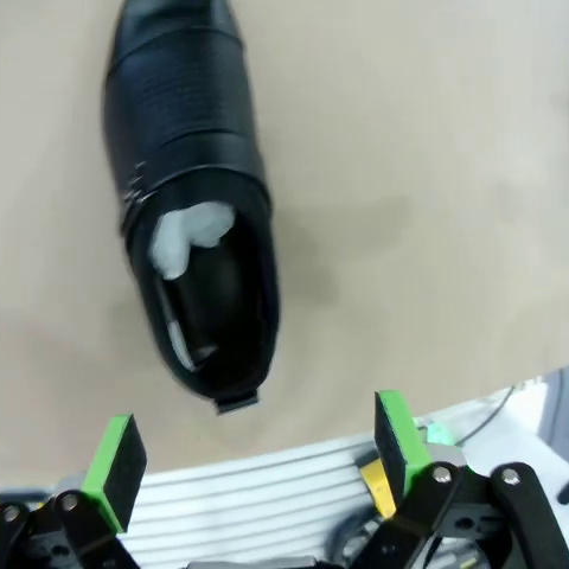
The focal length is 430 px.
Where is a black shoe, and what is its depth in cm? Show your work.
Location: (180, 130)
Opposite edges: (123, 214), (267, 190)
Size in pixels = sqrt((267 - 123)**2 + (214 - 190)**2) = 146 px
Physical size ~ 7.1 cm
Distance from the camera = focal length * physical size / size in pixels = 430 * 7.1 / 146 = 20.9 cm
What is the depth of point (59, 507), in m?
0.091
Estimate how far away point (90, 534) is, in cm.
8.4
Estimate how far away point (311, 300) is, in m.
0.313
